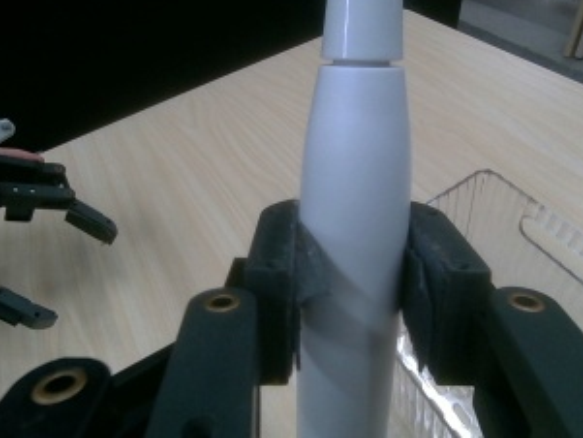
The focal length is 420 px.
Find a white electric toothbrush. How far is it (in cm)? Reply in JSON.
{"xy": [353, 206], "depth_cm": 8.1}
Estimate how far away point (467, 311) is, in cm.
7.2
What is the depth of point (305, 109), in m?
0.47
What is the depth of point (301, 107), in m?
0.47
